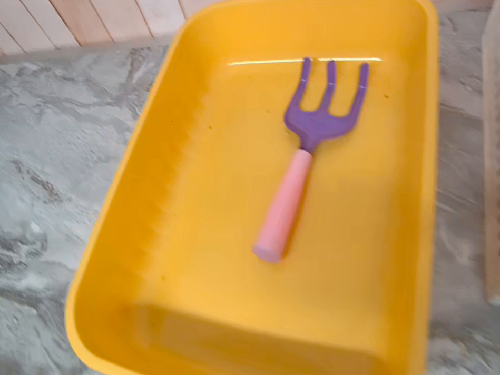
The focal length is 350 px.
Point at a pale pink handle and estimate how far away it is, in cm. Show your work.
Pixel: (274, 233)
Edges: (264, 260), (308, 152)
Apparent size = sqrt((308 - 264)**2 + (260 - 152)**2) = 117 px
Actual size ~ 10.5 cm
Distance from the camera = focal length * actual size / apparent size = 350 * 10.5 / 117 = 31.4 cm
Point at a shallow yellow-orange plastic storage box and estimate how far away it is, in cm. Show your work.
Pixel: (288, 345)
Edges: (105, 200), (433, 221)
Apparent size = sqrt((433 - 105)**2 + (221 - 200)**2) = 329 px
Actual size ~ 25.0 cm
Distance from the camera = focal length * actual size / apparent size = 350 * 25.0 / 329 = 26.6 cm
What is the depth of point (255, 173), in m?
0.357
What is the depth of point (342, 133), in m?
0.339
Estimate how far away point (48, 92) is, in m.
0.525
